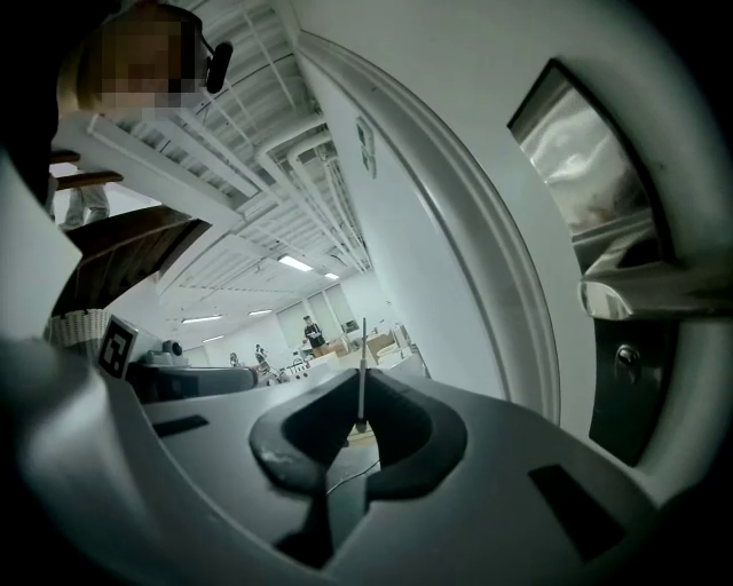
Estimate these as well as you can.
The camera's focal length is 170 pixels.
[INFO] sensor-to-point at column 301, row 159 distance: 1.17 m
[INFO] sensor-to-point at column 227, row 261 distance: 2.29 m
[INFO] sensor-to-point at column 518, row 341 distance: 0.18 m
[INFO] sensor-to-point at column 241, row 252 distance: 2.06 m
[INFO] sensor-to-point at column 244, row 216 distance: 1.49 m
